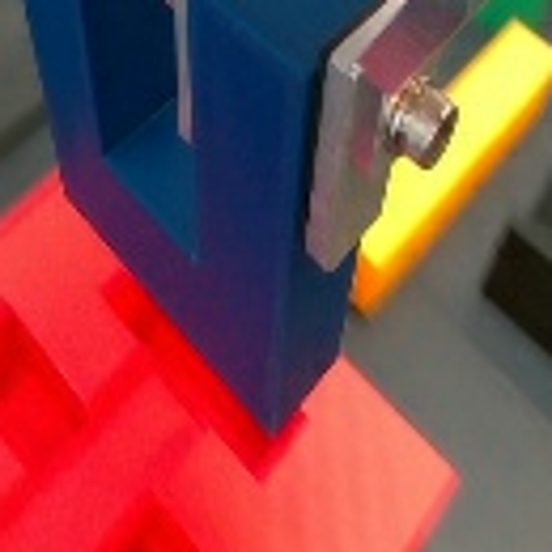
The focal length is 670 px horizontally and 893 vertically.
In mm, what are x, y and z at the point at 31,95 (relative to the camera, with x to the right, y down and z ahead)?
(-164, -91, 439)

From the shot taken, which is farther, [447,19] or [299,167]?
[299,167]

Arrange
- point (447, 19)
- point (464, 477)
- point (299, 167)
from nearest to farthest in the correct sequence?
point (447, 19) < point (299, 167) < point (464, 477)

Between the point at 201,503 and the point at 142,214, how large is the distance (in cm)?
12.6

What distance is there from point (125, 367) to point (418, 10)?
22.8 cm

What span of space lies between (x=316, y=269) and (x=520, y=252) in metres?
0.253

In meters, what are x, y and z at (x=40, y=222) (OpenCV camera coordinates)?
(-0.123, -0.021, 0.340)

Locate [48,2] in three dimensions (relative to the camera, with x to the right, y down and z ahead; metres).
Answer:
(-0.060, -0.055, 0.174)

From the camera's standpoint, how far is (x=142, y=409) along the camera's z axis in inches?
12.15

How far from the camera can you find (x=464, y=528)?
34.4cm

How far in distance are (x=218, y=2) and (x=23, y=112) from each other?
354mm

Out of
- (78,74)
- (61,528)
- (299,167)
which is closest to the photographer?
(299,167)

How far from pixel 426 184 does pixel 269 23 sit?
0.293 meters

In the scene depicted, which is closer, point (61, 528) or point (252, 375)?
point (252, 375)

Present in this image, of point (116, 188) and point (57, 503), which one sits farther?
point (57, 503)

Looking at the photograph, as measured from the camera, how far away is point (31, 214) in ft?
1.120

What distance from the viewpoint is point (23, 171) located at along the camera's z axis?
42.5cm

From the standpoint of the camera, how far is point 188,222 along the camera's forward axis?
185 mm

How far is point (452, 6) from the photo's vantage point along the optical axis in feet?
0.345

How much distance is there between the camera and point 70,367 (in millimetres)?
304

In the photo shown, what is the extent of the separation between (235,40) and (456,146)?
1.037ft

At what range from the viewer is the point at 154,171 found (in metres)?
0.193

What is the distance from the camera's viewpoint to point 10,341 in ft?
1.086
